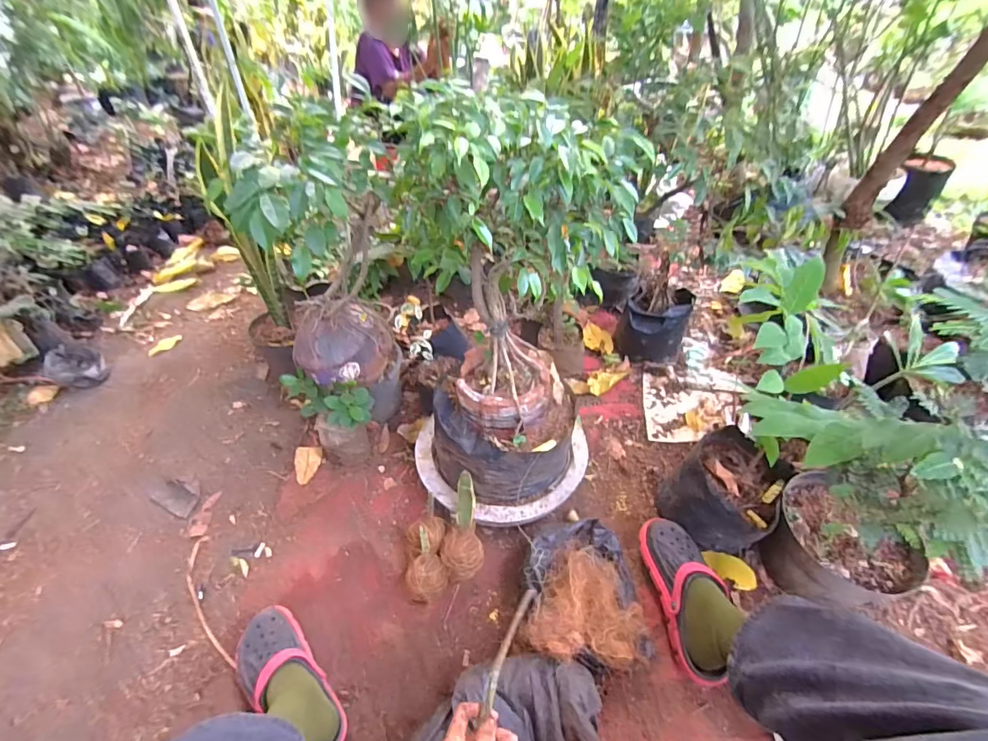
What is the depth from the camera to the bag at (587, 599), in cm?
77.0
